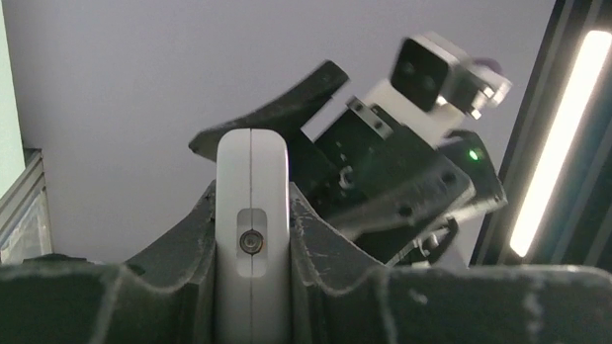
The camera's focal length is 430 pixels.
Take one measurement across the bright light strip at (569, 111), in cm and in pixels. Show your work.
Physical size ~ 117.7 cm
Edges: (514, 250), (601, 31)
Size in the image = sqrt((601 - 514)**2 + (250 - 31)**2) = 236 px
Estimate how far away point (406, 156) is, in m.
0.26
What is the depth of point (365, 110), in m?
0.29
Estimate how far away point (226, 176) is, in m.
0.10
